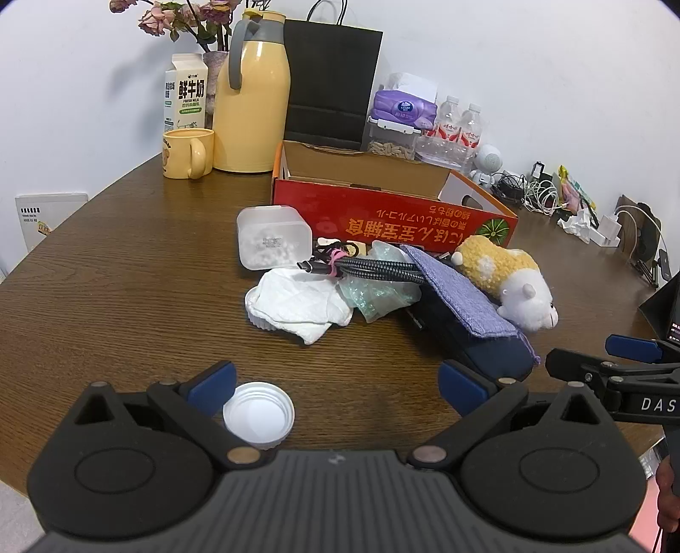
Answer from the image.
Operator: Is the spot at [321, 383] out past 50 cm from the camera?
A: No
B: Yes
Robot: A
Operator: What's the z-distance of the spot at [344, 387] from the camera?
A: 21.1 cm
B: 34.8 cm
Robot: A
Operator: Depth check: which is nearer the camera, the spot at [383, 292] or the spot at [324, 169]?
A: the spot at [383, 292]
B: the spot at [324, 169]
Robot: A
